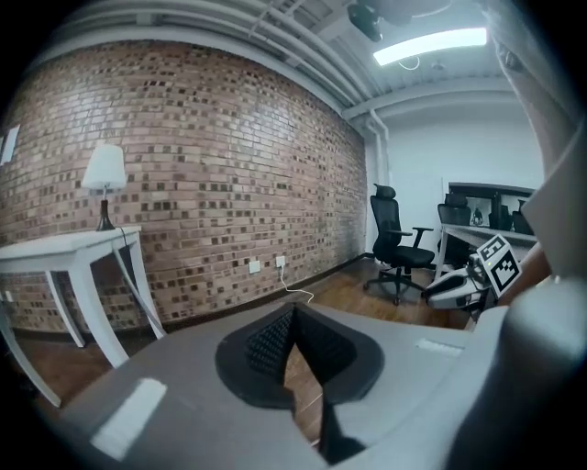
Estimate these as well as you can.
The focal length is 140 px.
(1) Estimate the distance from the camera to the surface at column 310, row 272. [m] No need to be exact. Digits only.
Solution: 1.54
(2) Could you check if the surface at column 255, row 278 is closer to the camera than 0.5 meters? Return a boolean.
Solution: False
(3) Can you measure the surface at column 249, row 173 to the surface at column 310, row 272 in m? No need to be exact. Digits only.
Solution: 1.18
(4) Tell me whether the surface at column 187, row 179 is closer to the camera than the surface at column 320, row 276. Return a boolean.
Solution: True
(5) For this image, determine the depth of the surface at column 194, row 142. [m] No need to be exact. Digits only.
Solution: 0.70
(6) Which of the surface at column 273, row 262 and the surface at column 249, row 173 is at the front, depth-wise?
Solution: surface at column 249, row 173
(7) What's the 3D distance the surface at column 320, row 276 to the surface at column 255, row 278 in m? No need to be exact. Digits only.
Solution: 0.88
